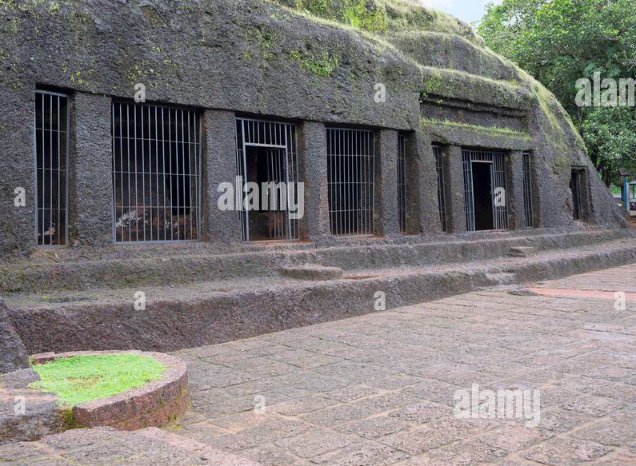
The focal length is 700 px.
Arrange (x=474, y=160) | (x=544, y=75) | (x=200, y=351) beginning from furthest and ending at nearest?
(x=544, y=75) > (x=474, y=160) > (x=200, y=351)

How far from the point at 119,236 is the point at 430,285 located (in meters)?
4.73

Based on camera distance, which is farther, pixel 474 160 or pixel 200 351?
pixel 474 160

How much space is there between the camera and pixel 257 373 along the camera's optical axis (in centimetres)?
638

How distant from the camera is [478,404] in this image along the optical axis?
529cm

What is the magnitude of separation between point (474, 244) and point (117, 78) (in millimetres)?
7651

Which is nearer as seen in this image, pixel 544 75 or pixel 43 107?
pixel 43 107

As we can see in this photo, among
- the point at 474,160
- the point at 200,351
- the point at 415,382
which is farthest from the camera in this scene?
the point at 474,160

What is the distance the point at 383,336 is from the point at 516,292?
403 centimetres

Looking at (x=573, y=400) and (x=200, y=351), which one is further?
(x=200, y=351)

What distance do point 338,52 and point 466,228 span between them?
5.00 m

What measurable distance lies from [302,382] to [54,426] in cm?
241

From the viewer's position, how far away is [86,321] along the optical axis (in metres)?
6.68

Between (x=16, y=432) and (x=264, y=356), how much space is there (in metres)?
3.42

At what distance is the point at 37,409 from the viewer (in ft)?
13.4

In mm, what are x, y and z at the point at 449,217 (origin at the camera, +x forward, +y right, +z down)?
(13479, 2473, -289)

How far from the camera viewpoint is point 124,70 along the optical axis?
8.18 m

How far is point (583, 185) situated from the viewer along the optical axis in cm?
1871

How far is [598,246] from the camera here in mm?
16927

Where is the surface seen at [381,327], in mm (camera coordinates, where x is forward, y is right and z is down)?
(8605, 763, 1155)

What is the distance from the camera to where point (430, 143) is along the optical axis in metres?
13.0

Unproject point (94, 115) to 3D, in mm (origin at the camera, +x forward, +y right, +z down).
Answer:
(7933, -2602, -1373)

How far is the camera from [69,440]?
151 inches
